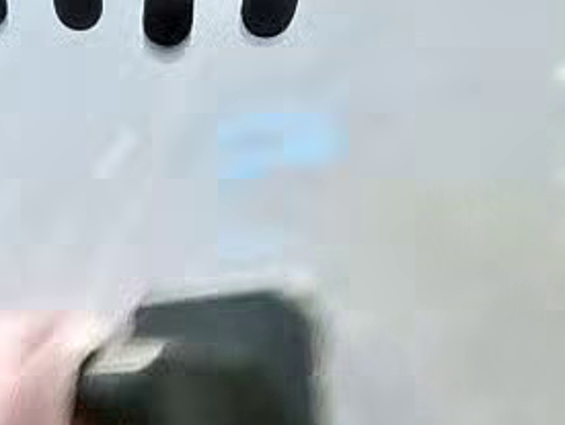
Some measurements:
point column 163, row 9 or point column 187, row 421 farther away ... Point column 163, row 9
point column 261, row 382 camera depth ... 14.8cm
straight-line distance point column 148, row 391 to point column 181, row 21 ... 9.8cm
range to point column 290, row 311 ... 16.8cm
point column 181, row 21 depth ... 17.6cm
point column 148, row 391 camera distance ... 14.8cm
